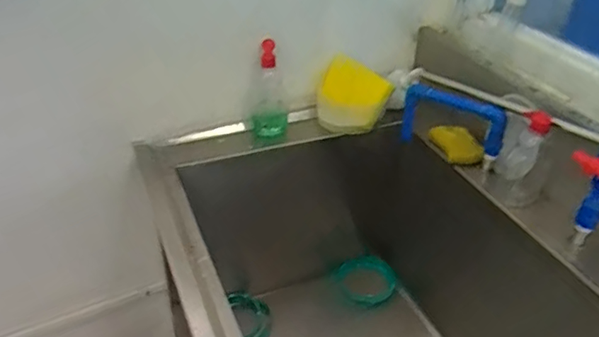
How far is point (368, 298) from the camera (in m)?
1.206
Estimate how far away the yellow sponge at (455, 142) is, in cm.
97.1
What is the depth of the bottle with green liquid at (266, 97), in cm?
98.3
